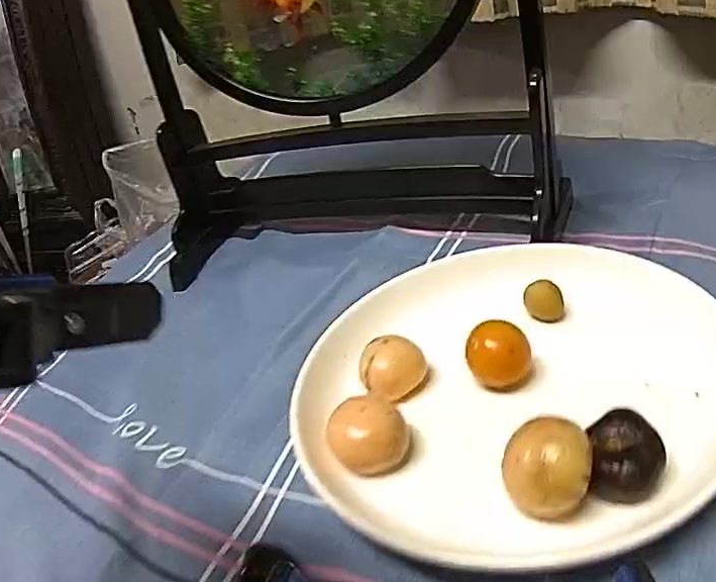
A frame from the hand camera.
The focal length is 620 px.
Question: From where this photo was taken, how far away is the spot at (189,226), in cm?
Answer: 60.1cm.

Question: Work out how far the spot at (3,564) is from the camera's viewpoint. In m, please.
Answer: 0.337m.

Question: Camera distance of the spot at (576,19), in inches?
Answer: 37.6in.

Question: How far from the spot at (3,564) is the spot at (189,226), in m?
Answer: 0.359m.

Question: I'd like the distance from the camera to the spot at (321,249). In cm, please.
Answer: 55.6cm.

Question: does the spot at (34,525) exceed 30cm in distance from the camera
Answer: Yes.

